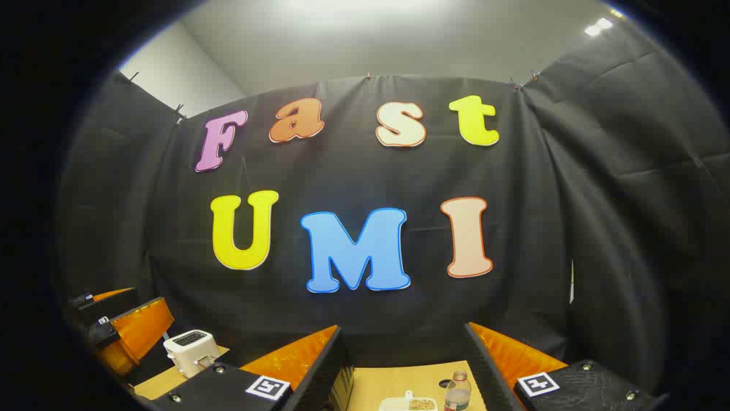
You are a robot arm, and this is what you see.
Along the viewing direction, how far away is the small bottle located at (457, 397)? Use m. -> 0.304
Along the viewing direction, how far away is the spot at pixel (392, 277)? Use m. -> 0.719
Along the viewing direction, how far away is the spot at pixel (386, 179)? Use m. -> 0.802
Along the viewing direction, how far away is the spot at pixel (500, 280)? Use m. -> 0.675
